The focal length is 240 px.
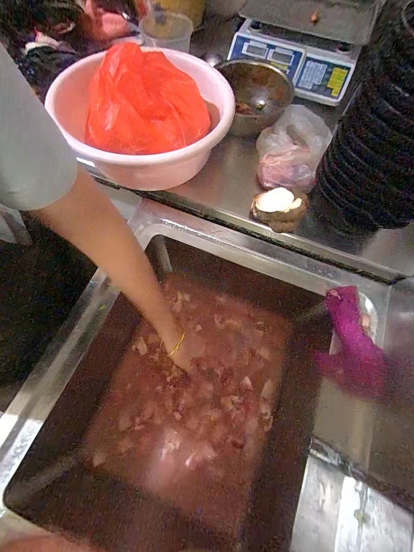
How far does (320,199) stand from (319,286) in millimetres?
174

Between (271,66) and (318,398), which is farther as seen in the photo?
(271,66)

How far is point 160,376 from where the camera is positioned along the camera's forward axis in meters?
0.633

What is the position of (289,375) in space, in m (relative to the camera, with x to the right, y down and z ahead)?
(0.196, 0.238, 0.577)

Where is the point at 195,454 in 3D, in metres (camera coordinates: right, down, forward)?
(-0.027, 0.416, 0.565)

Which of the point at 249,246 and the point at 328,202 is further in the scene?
the point at 249,246

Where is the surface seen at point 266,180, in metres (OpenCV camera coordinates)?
(0.131, -0.209, 0.531)

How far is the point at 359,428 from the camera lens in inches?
19.08

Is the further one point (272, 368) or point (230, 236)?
point (272, 368)

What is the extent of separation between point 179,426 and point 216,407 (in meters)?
0.100

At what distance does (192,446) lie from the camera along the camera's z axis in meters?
0.573

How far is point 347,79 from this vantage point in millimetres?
598

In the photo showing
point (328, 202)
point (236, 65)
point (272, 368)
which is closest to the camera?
point (328, 202)

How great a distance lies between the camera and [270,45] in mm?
658

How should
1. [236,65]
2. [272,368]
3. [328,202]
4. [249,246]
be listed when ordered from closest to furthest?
1. [328,202]
2. [249,246]
3. [272,368]
4. [236,65]

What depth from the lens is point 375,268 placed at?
0.477 meters

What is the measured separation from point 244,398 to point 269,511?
8.20 inches

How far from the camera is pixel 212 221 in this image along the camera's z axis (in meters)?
0.546

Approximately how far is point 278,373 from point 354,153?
0.483 m

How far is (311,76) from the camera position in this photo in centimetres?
60.6

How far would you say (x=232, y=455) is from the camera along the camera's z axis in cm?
55.7

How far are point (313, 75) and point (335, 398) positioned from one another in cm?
77.6

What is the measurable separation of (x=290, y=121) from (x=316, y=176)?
0.601 feet
